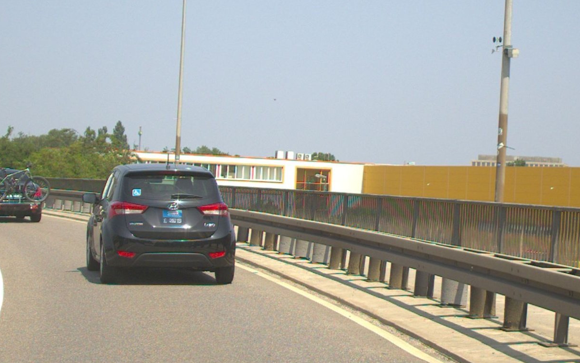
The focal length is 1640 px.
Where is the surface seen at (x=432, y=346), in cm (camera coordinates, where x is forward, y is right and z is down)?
(1385, 121, 138)

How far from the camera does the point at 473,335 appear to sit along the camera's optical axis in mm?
14144

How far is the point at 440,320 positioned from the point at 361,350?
2117mm

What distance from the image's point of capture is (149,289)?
66.6 ft

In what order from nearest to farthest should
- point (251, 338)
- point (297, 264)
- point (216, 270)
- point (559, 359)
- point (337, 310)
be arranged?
point (559, 359) → point (251, 338) → point (337, 310) → point (216, 270) → point (297, 264)

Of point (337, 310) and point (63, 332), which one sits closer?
point (63, 332)

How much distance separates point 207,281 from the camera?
21.4 m

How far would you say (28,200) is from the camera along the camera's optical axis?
140 ft

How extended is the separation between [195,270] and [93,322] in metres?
5.35

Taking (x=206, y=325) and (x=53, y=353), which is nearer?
(x=53, y=353)

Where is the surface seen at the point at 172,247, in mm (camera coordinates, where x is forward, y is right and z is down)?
(20709, -1486, 834)

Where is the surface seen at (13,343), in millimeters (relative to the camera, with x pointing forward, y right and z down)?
(13941, -2350, 1367)

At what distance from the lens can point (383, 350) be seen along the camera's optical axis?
13.6 meters

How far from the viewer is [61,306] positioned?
17.9 metres

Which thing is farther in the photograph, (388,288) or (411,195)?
(411,195)

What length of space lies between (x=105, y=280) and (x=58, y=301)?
10.6ft

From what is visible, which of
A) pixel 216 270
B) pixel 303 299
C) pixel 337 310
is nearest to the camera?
pixel 337 310

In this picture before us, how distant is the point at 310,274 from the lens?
894 inches

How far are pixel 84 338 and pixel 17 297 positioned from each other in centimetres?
471

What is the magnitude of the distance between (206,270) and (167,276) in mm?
1550

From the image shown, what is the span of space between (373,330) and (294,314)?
1.88 metres

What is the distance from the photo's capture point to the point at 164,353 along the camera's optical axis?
13.3 m

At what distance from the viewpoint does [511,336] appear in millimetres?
13890
